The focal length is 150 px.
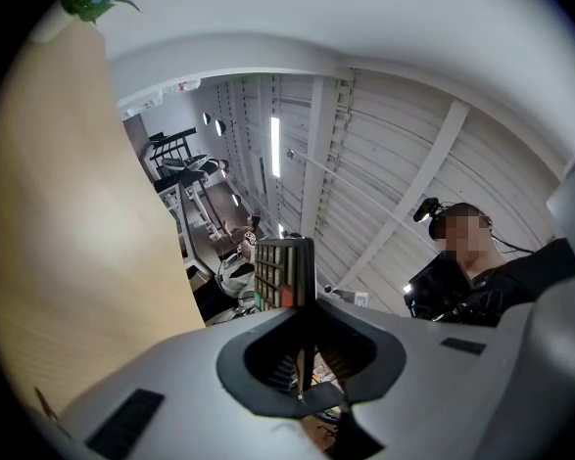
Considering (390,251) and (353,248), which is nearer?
(390,251)

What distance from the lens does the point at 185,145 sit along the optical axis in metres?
2.660

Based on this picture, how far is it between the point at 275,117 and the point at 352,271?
3457 mm

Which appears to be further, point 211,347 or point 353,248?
point 353,248

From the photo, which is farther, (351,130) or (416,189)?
(351,130)

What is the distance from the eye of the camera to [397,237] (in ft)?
6.365

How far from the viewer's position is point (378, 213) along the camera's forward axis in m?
2.098

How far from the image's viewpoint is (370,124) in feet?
4.885

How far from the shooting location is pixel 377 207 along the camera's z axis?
2.053 meters

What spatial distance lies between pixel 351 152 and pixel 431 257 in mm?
2005

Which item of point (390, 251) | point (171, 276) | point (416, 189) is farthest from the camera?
point (390, 251)

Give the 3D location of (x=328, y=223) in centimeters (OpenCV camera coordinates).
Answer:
(96.6, -15.1, 337.0)

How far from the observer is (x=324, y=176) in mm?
2717

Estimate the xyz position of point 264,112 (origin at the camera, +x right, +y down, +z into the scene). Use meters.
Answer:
(-0.574, -2.689, 2.848)

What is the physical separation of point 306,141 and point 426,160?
86.04 inches

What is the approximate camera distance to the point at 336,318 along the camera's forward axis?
7.6 cm

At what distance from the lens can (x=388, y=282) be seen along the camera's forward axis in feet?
8.143

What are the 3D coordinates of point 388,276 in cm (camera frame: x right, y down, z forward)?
(194.8, 92.6, 242.4)

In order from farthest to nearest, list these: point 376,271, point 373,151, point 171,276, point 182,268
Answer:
point 376,271, point 373,151, point 182,268, point 171,276

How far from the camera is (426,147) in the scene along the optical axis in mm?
1075

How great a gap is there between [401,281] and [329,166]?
253.1 cm

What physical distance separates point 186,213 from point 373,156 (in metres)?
2.339

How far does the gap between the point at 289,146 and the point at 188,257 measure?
3.039 metres
